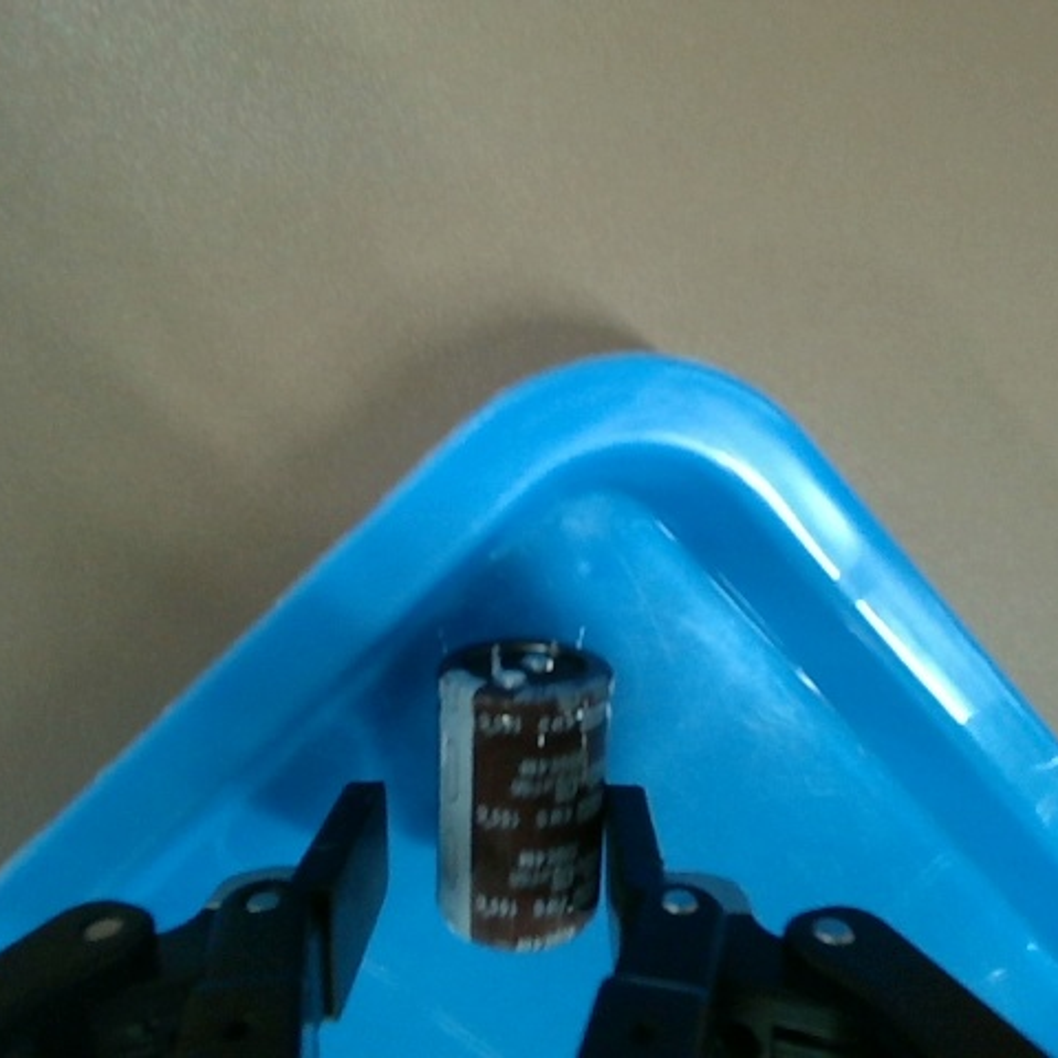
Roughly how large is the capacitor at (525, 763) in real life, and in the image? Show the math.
True size ~ 5.0 cm
Opposite edges: (525, 642), (525, 948)
Size in pixels = 948 - 642 = 306 px
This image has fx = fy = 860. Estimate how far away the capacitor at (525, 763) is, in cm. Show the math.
Depth = focal length * true size / size in pixels = 860 * 5.0 / 306 = 14.1 cm
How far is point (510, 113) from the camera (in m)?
0.143
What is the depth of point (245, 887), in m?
0.120
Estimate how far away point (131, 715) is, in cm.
15.7
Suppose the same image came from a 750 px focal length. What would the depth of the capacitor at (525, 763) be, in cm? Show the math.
Depth = focal length * true size / size in pixels = 750 * 5.0 / 306 = 12.3 cm
